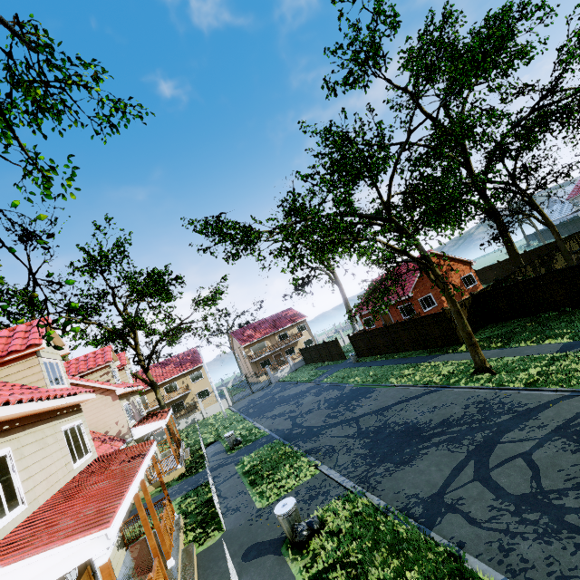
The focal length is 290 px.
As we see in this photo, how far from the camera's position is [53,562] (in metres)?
4.68

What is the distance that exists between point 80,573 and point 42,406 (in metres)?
4.50

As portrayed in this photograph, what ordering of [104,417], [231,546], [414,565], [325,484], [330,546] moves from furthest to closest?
[104,417] > [325,484] > [231,546] > [330,546] > [414,565]

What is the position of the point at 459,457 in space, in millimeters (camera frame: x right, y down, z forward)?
(5049, 4968, 8617)

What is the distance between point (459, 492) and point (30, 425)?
11414 millimetres

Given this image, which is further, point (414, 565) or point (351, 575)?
point (351, 575)

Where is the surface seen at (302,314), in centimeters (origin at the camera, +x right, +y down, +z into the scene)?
(236, 480, 5588)

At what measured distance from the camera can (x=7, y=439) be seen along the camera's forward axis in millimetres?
6723

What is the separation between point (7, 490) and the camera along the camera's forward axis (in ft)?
20.4

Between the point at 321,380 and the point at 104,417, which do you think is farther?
the point at 321,380

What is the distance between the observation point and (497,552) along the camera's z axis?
5559mm

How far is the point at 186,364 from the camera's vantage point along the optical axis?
47031mm

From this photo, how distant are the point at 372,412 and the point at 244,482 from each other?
274 inches

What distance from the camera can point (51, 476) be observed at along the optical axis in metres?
7.88

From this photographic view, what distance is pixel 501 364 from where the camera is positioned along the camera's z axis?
13.2 meters

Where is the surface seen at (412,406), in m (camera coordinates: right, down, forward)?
(5.68, 5.38, 13.41)

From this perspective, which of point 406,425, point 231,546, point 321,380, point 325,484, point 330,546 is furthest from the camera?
point 321,380

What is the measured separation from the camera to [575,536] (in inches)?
206

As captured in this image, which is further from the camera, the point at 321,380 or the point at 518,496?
the point at 321,380

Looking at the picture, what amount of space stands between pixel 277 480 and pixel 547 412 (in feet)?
31.7

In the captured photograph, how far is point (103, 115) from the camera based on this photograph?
13.0m

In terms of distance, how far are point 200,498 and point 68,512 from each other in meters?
8.92

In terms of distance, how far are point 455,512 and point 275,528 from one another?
208 inches
